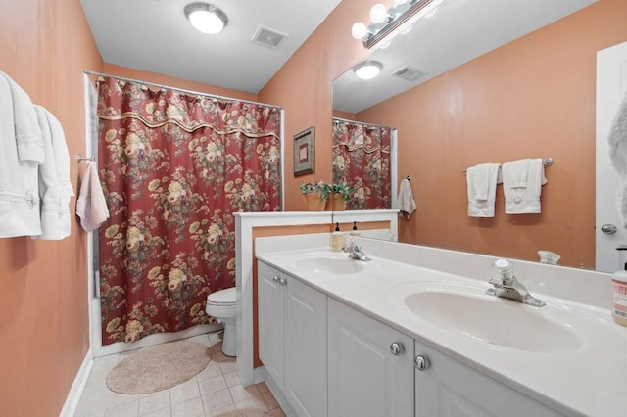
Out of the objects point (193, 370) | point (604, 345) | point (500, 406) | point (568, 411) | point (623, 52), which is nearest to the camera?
point (568, 411)

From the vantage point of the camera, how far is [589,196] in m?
0.82

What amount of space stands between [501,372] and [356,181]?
1.42m

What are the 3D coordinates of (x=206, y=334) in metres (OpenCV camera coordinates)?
(-0.94, 1.10, 2.29)

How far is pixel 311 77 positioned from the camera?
7.22ft

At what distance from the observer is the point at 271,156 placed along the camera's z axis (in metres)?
2.49

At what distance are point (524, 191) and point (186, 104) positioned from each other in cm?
236

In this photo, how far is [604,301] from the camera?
0.77m

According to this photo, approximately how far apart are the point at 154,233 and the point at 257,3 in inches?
73.8

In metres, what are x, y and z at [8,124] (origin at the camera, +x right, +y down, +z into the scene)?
(-0.87, -0.24, 0.74)

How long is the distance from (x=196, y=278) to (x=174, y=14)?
206cm

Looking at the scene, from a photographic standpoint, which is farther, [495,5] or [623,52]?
[495,5]

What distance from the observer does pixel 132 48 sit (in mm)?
2324

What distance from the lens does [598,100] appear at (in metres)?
0.79

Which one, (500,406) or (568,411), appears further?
(500,406)

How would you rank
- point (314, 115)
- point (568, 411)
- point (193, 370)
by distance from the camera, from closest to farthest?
point (568, 411) → point (193, 370) → point (314, 115)

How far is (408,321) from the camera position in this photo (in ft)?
2.23

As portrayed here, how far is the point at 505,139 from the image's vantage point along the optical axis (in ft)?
3.26

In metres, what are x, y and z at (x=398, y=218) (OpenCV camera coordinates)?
(0.48, 0.06, 1.46)

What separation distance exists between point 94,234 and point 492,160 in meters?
2.52

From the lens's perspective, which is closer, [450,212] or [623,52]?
[623,52]

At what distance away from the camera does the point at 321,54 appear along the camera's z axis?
206 centimetres

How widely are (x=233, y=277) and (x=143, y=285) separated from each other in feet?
2.25
